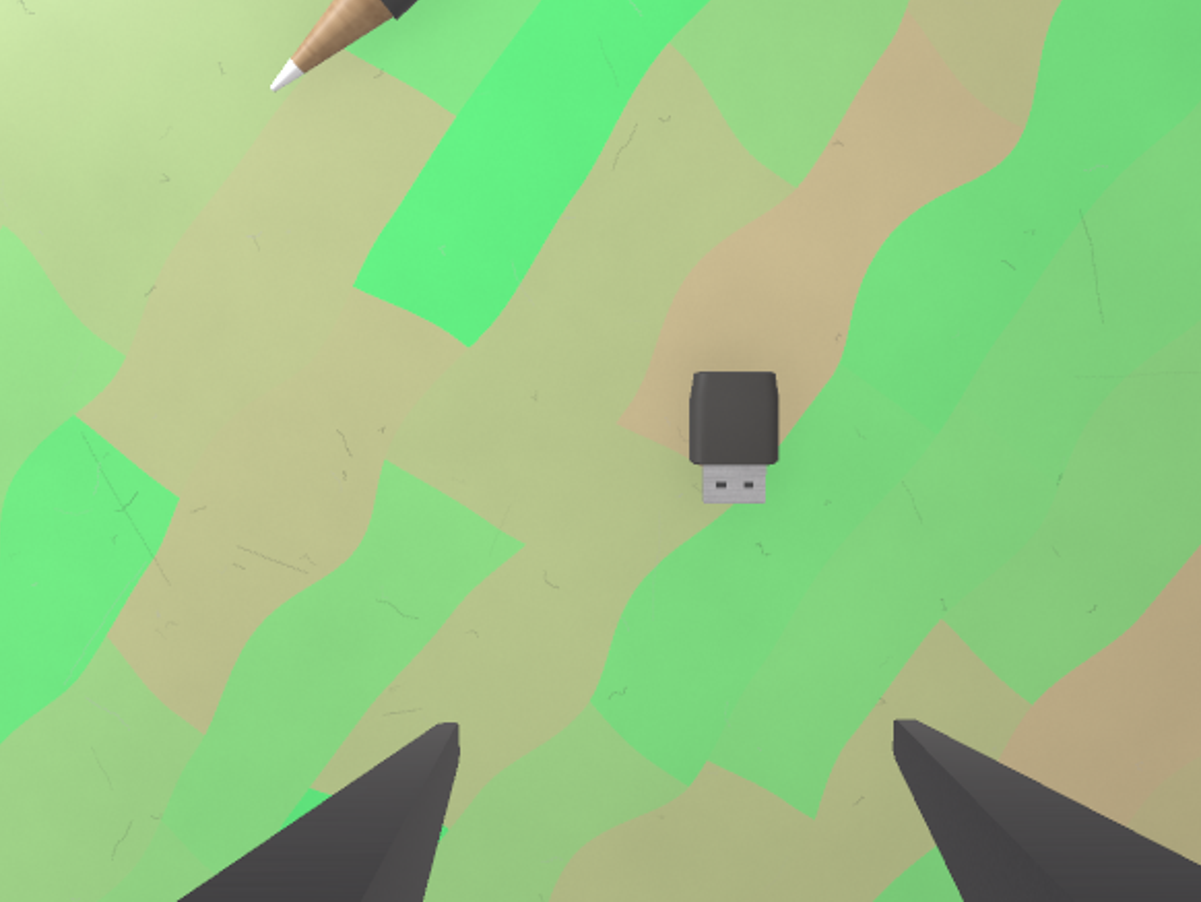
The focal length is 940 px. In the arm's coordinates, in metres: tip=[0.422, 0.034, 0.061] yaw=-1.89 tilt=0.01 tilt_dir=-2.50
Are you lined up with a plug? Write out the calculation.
Plug: at (733, 434)
Where the gripper would land: (657, 624)
Error right in the picture ≈ 0.017 m
Error up in the picture ≈ 0.045 m
Picture right, in the arm's axes = (cos(yaw), sin(yaw)) = (cos(-1.89), sin(-1.89)) = (-0.314, -0.949)
Picture up, in the arm's axes = (-sin(yaw), cos(yaw)) = (0.949, -0.314)
Move = error right · picture right + error up · picture up = 0.017 · (-0.314, -0.949) + 0.045 · (0.949, -0.314) = (0.037, -0.030) m
New position = tip + move = (0.422, 0.034) + (0.037, -0.030) = (0.459, 0.004) m
Length of the move = √(0.037² + (-0.030)²) = 0.048 m
Lined up (within 0.02 m)? 0.048 ≥ 0.02, so no
